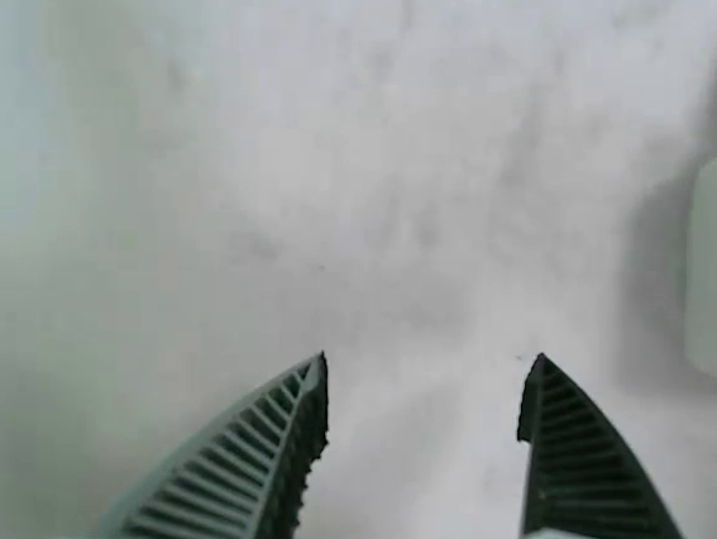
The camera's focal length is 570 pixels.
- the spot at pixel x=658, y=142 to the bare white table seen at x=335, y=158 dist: 7.1cm
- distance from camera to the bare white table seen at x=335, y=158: 13.5cm
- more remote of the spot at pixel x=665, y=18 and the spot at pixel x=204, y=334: The spot at pixel x=204, y=334
